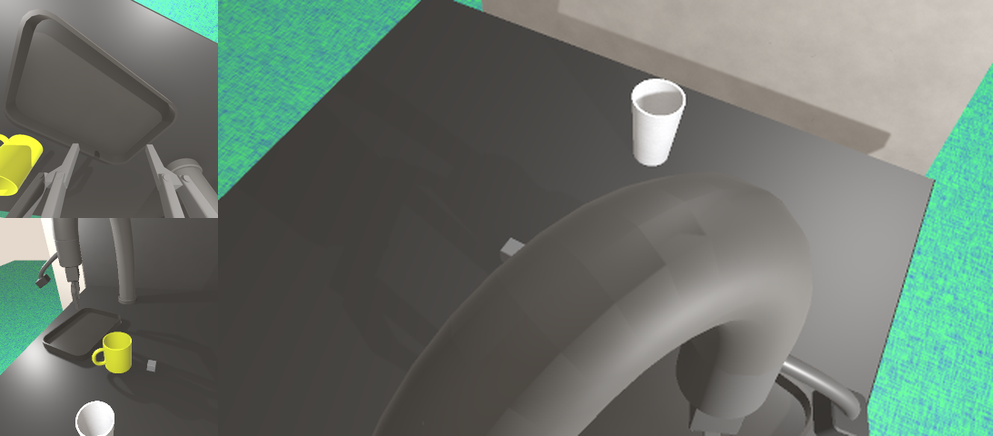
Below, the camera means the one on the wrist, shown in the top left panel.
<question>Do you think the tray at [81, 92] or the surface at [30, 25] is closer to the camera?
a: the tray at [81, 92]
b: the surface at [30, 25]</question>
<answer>b</answer>
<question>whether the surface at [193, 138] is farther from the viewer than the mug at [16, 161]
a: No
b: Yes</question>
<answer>b</answer>
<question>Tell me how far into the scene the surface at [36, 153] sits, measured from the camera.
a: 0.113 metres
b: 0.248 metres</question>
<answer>b</answer>
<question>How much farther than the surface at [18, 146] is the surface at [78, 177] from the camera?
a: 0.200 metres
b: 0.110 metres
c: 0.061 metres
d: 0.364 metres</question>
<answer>b</answer>
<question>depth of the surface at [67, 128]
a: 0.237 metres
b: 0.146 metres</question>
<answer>a</answer>
